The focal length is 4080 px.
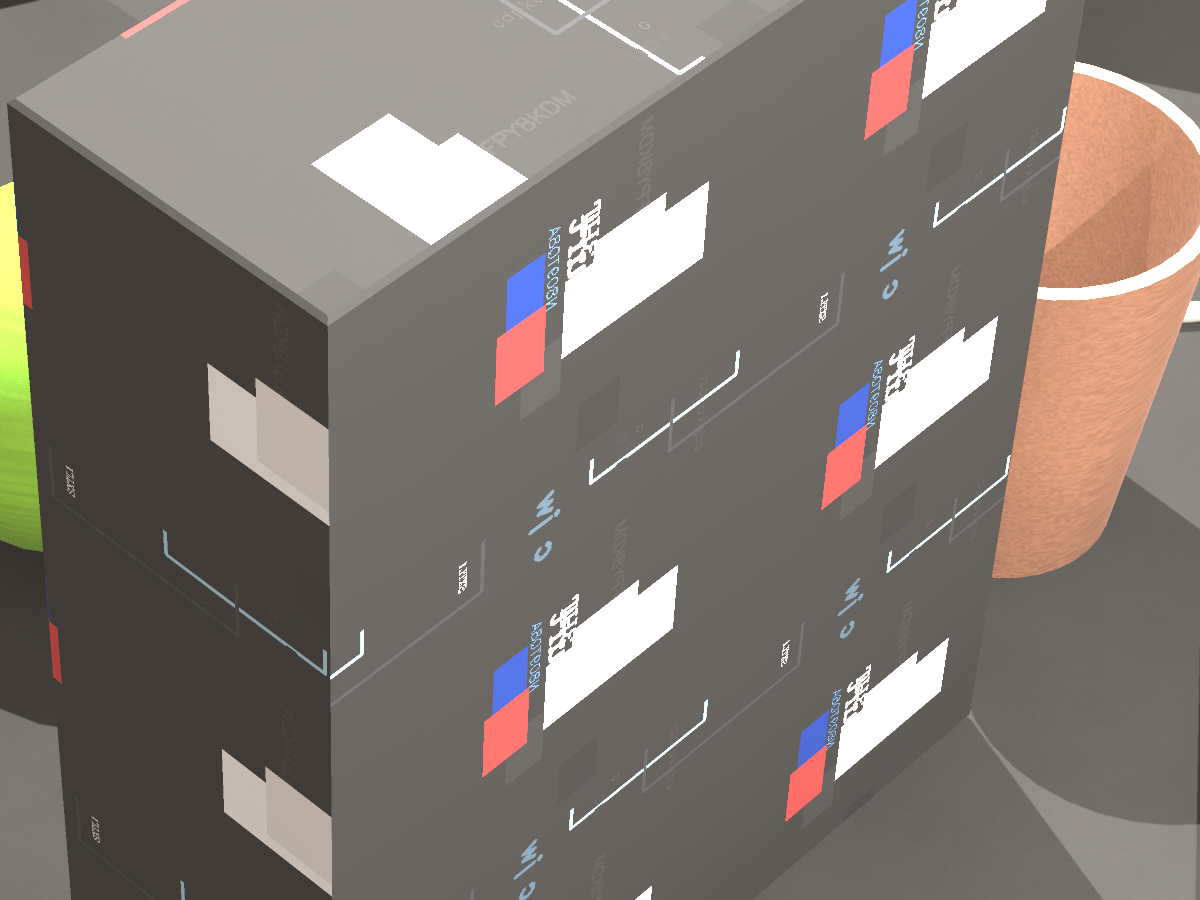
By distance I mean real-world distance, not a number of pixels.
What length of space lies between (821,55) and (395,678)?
0.105m

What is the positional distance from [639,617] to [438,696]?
0.155ft

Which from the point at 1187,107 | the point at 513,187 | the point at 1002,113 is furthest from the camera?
the point at 1187,107

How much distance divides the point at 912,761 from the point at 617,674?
0.409 feet

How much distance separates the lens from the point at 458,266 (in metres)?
0.524

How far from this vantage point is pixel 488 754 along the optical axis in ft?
1.979

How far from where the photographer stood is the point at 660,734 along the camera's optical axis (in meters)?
0.645

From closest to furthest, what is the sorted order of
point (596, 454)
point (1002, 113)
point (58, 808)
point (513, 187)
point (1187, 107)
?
1. point (513, 187)
2. point (596, 454)
3. point (1002, 113)
4. point (58, 808)
5. point (1187, 107)

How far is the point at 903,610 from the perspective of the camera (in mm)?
693

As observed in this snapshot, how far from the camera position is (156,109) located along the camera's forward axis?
53.4 cm

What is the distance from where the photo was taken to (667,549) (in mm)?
613

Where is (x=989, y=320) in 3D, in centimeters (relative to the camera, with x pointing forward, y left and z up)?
(65.8, -6.3, 2.1)

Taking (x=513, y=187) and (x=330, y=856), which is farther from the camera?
(x=330, y=856)

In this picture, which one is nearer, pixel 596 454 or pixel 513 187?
pixel 513 187

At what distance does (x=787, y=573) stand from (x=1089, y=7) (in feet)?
0.903

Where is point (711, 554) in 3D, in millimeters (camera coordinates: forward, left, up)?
(625, -17, -16)

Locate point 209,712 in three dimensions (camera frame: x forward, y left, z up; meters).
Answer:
(0.586, 0.056, -0.038)

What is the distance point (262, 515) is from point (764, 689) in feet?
0.475

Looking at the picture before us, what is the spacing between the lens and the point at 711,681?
0.649 metres

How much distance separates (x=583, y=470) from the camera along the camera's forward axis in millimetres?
579

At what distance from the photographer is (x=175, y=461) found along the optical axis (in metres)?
0.554

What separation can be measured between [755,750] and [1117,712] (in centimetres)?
9.6
